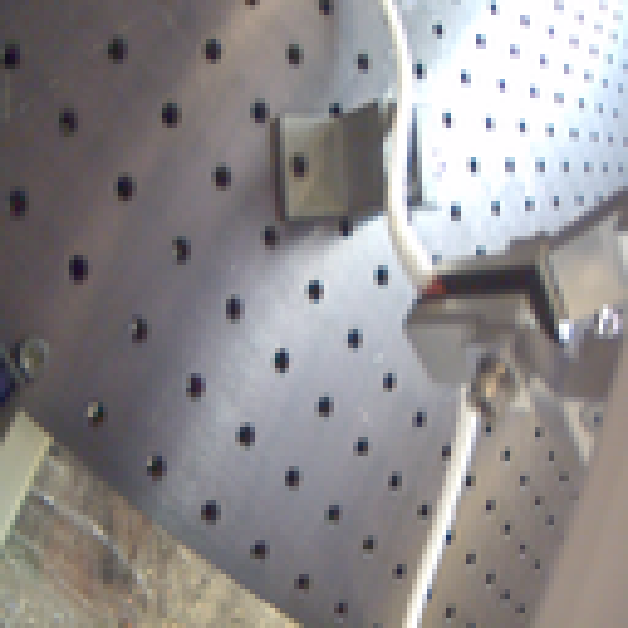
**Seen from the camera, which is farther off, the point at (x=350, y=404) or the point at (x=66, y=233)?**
point at (x=350, y=404)

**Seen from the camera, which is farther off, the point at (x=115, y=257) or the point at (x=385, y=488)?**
point at (x=385, y=488)

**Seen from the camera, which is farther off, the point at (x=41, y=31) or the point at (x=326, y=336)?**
point at (x=326, y=336)

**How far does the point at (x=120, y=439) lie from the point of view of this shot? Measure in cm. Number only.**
15.6

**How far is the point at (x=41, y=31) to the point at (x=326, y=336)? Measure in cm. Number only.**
13.2

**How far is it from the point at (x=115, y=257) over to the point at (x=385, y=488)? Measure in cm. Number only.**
13.7

